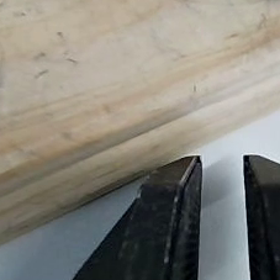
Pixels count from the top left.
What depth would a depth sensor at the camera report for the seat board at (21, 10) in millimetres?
96

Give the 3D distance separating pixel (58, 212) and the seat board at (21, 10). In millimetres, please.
49

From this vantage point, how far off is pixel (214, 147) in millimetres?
105

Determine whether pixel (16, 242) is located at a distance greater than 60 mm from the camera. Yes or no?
yes

